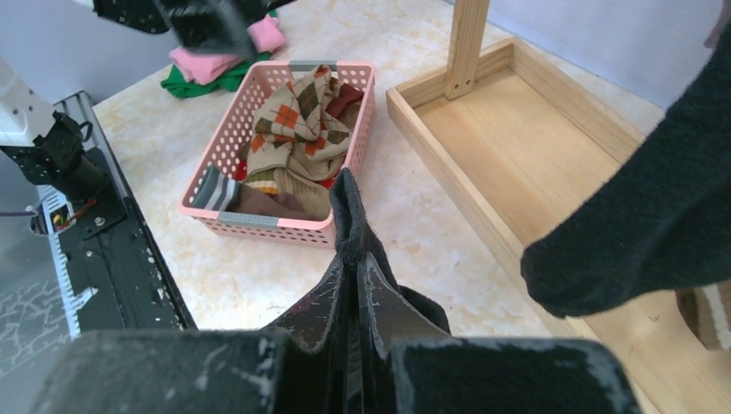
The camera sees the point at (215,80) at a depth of 27.5 in.
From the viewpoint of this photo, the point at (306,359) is 1.7 in away.
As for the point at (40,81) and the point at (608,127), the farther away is the point at (40,81).
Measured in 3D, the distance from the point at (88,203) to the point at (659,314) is 31.3 in.
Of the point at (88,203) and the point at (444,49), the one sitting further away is the point at (444,49).
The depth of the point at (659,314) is 15.5 in.
